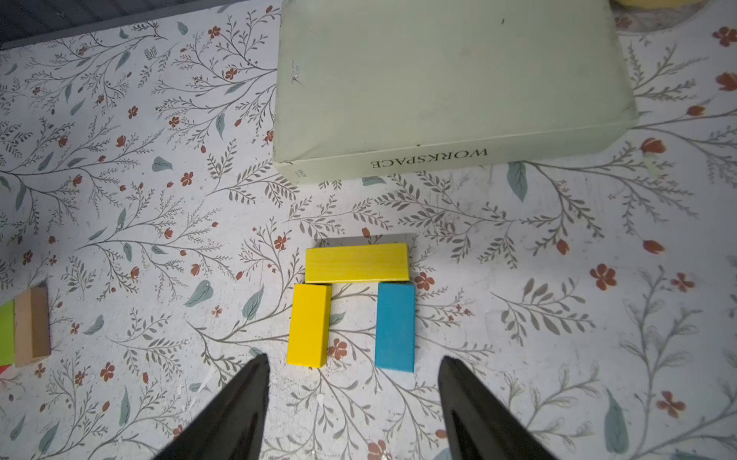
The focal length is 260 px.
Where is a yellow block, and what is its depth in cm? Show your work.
Position in the image: (374, 262)
Endpoints: (306, 265), (408, 261)
Size in the image = √((408 - 306)² + (265 - 261)²) = 102 px
Physical size ≈ 8.8 cm
Depth = focal length × physical size / size in the image = 260 × 8.8 / 102 = 22.4 cm
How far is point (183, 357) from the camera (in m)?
0.25
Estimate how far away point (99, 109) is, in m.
0.36
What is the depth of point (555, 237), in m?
0.20
